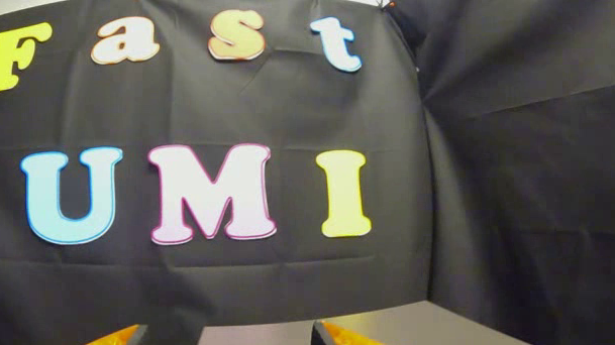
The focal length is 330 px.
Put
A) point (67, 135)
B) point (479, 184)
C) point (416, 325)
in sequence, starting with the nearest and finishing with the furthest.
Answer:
point (416, 325)
point (67, 135)
point (479, 184)

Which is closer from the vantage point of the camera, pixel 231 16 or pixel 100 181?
pixel 100 181

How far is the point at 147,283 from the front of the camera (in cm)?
76.2

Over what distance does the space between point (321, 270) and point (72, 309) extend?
2.424ft

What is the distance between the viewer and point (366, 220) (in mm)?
1010

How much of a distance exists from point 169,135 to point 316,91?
511 millimetres

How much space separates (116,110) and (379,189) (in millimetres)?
858

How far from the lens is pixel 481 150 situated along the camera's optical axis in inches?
35.73

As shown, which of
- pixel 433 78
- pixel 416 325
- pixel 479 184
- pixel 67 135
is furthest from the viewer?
pixel 433 78

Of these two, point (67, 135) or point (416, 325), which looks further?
point (67, 135)

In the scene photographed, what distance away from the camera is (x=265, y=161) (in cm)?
96.6

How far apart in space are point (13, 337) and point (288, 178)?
103.4 centimetres

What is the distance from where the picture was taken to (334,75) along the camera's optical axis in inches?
44.55

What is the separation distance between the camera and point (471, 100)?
924mm

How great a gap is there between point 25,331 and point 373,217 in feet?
3.766

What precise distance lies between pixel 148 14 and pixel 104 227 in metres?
0.872

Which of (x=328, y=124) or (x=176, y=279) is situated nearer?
(x=176, y=279)

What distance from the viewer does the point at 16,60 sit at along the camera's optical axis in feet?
2.510

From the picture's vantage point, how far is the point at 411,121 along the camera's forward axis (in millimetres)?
1103

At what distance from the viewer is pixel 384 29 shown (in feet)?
4.031

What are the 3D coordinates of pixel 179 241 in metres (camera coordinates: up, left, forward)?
(-0.213, 0.341, 0.824)

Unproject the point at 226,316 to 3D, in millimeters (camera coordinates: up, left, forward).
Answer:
(-455, 208, 811)

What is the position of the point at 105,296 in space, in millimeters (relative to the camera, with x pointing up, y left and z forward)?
(-383, 532, 711)
